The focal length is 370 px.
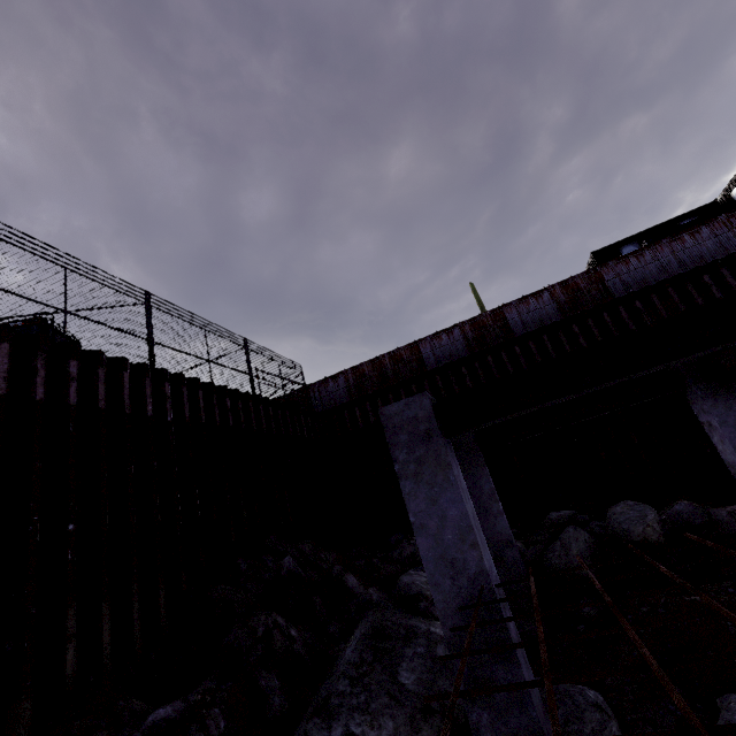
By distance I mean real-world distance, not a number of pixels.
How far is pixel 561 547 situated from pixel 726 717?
410 cm

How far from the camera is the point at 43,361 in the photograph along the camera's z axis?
20.4ft

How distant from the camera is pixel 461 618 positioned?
351 cm

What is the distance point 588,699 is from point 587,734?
364 millimetres

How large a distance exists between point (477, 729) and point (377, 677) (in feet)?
10.1

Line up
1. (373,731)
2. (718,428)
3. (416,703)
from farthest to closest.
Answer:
(718,428), (416,703), (373,731)

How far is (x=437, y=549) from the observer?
3729mm

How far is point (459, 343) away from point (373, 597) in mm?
11272

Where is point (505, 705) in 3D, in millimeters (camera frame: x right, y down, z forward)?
(1207, 2965, 3232)

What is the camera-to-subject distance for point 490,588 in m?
3.48

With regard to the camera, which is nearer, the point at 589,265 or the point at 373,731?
the point at 373,731

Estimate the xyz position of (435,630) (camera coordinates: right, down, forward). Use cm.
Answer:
(126, 494, 691)

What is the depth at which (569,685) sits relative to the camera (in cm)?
511

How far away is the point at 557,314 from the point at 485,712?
48.9 ft

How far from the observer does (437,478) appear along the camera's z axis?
3.89 metres

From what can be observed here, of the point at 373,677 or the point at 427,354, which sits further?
the point at 427,354

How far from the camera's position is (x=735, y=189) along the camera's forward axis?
17391mm

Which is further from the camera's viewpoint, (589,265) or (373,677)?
(589,265)

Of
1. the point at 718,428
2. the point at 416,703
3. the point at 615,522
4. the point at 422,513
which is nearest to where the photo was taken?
the point at 422,513

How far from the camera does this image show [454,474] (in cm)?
385

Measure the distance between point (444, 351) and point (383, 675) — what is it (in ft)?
41.8

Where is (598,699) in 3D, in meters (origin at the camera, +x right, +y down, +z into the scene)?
(3.08, 4.43, 4.91)

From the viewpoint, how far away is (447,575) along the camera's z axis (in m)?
3.64
